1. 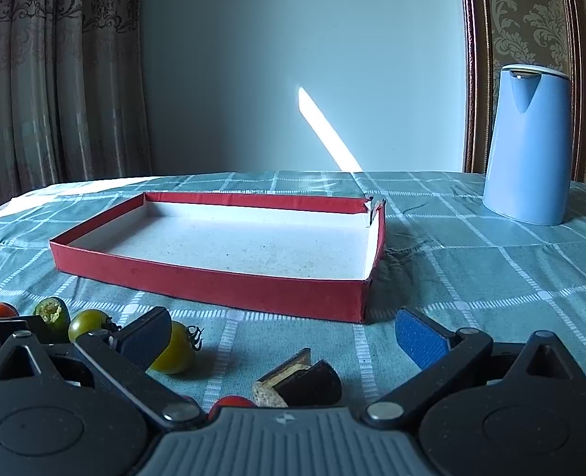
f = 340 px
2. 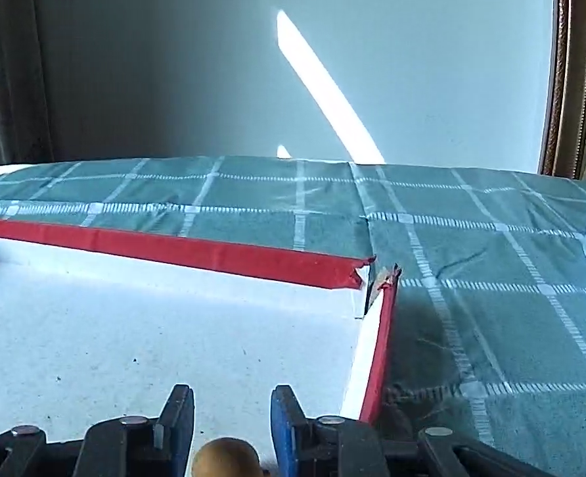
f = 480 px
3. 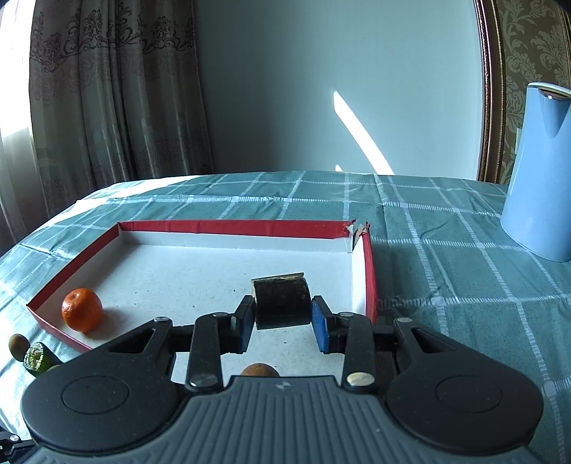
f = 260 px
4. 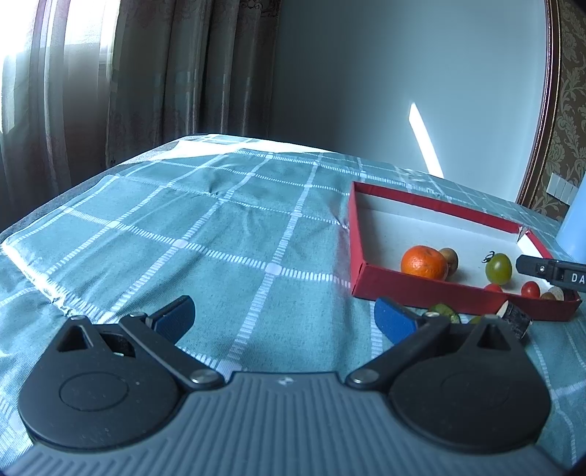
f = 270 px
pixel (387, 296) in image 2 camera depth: 24.4 cm.
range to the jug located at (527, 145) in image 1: 40.0 cm.
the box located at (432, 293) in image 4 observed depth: 19.2 cm.
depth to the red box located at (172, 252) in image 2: 28.9 cm.
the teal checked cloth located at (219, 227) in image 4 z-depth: 27.7 cm.
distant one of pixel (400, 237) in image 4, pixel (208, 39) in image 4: Pixel (208, 39) in image 4.
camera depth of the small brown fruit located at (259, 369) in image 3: 14.4 cm.
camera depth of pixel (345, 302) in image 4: 20.5 cm.
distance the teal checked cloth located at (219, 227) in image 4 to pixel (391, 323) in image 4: 20.5 cm.
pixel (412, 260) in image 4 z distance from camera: 21.9 cm.
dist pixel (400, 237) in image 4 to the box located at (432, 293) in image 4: 12.0 cm.
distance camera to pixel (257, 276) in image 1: 24.3 cm.
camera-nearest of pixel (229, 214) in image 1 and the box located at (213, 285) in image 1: The box located at (213, 285) in image 1.
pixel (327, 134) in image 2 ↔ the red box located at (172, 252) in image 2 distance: 80.7 cm.
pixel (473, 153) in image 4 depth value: 91.5 cm.
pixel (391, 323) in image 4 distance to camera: 11.5 cm.
